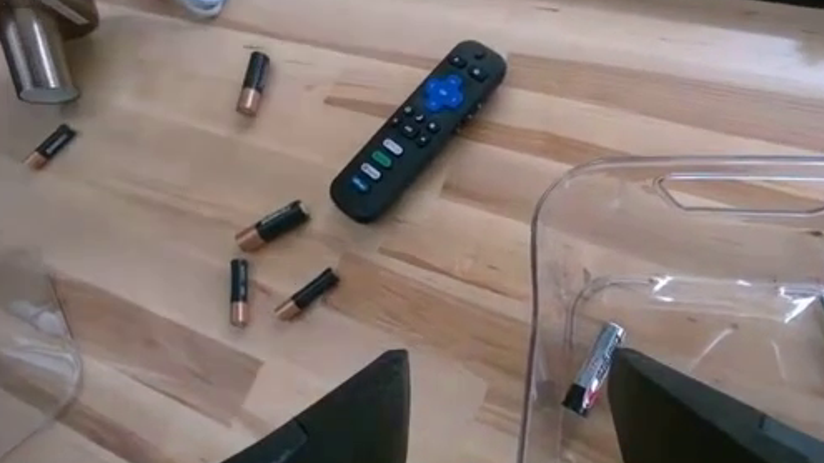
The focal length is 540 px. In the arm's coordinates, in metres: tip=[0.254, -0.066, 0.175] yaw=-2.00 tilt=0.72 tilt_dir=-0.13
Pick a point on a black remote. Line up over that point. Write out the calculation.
Black remote: at (446, 100)
Spot straight below the gripper: (576, 427)
Gap right in the image: about -0.067 m
Gap up in the image: about 0.198 m
Image right, in the arm's axes = (cos(yaw), sin(yaw)) = (cos(-2.00), sin(-2.00)) = (-0.416, -0.909)
Image up, in the arm's axes = (-sin(yaw), cos(yaw)) = (0.909, -0.416)
Move = gap right * image right + gap up * image up = -0.067 * (-0.416, -0.909) + 0.198 * (0.909, -0.416) = (0.208, -0.021) m
Goal = tip + move = (0.254, -0.066) + (0.208, -0.021) = (0.462, -0.087) m
Distance to move = sqrt(0.208^2 + (-0.021)^2) = 0.209 m
Lined up before moving (within 0.02 m)? 0.209 >= 0.02, so no
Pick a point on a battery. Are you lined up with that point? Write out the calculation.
Battery: at (583, 393)
Spot straight below the gripper: (576, 427)
Gap right in the image: about 0.005 m
Gap up in the image: about 0.016 m
Image right, in the arm's axes = (cos(yaw), sin(yaw)) = (cos(-2.00), sin(-2.00)) = (-0.416, -0.909)
Image up, in the arm's axes = (-sin(yaw), cos(yaw)) = (0.909, -0.416)
Move = gap right * image right + gap up * image up = 0.005 * (-0.416, -0.909) + 0.016 * (0.909, -0.416) = (0.012, -0.011) m
Goal = tip + move = (0.254, -0.066) + (0.012, -0.011) = (0.266, -0.077) m
Distance to move = sqrt(0.012^2 + (-0.011)^2) = 0.016 m
Lined up (within 0.02 m)? 0.016 < 0.02, so yes
